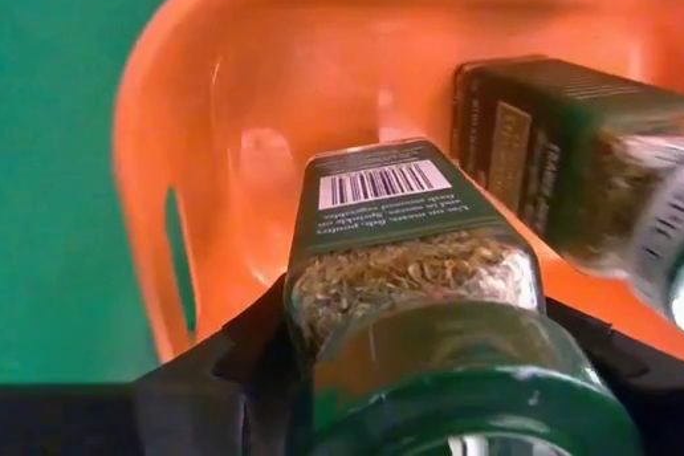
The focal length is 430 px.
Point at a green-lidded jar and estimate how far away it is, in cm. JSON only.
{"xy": [598, 150], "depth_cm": 10.8}
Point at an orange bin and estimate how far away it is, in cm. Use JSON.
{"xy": [288, 69], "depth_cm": 15.5}
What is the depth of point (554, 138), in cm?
12.3
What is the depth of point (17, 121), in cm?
13.8
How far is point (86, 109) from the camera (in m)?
0.141
